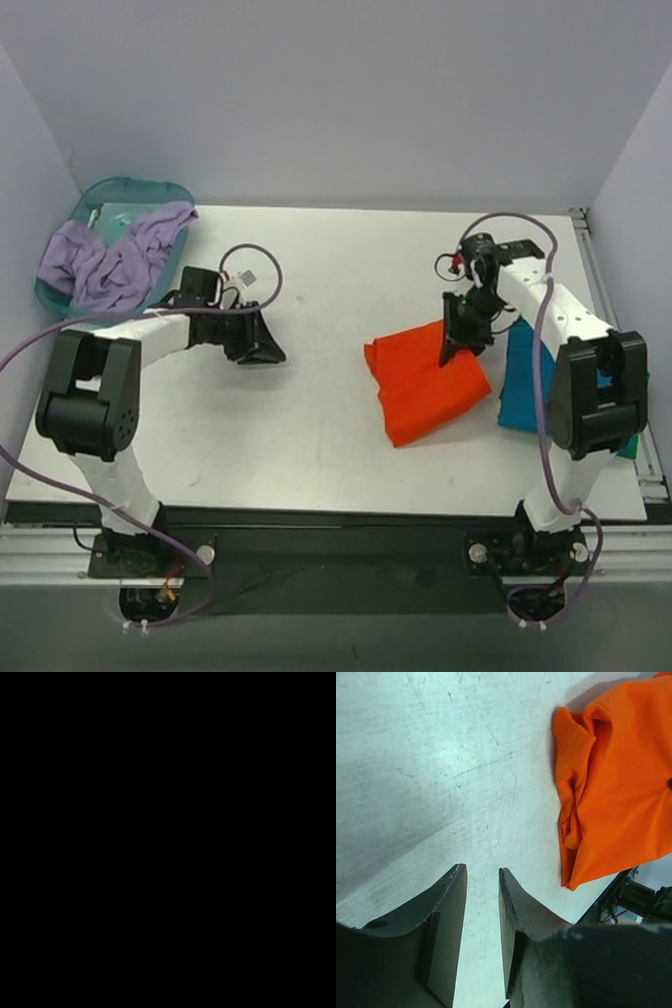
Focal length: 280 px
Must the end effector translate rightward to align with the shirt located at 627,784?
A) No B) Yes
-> B)
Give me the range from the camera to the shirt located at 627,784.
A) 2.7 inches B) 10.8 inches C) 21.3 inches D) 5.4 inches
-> B)
